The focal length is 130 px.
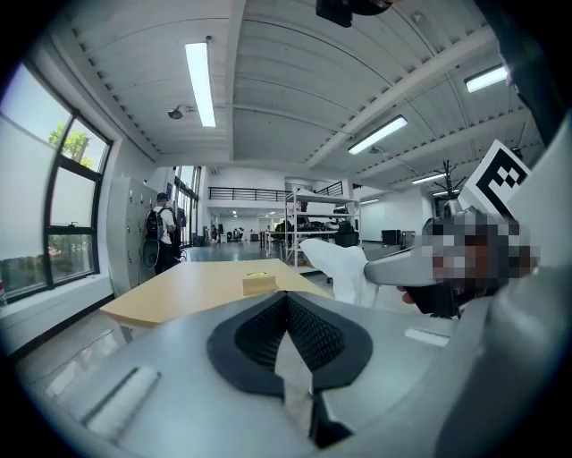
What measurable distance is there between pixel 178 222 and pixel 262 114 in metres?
2.870

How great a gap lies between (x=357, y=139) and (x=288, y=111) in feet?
4.818

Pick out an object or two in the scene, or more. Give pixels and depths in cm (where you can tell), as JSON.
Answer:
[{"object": "box", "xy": [260, 283], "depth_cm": 61.5}, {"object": "tissue", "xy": [340, 267]}]

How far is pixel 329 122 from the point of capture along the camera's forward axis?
1.830 m

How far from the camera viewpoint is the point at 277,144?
2.492 m

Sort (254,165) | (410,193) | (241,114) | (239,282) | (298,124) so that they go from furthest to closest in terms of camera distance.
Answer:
(410,193), (254,165), (298,124), (241,114), (239,282)

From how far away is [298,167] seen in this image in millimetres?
3282

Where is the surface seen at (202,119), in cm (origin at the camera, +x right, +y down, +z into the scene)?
(-105.9, -136.4, 126.3)

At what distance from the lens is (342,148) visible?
2.560 metres

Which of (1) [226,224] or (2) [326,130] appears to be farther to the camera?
(1) [226,224]

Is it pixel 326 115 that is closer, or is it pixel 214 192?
pixel 326 115

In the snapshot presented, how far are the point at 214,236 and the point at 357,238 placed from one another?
491.3 cm

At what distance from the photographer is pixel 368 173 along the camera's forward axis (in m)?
3.538

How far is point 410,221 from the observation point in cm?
438.9

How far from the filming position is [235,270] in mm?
952

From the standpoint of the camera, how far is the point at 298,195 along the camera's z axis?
2771 millimetres

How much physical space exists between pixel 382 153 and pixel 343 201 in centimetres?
154.4

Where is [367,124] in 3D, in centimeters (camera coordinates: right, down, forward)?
(136.2, -173.1, 174.0)
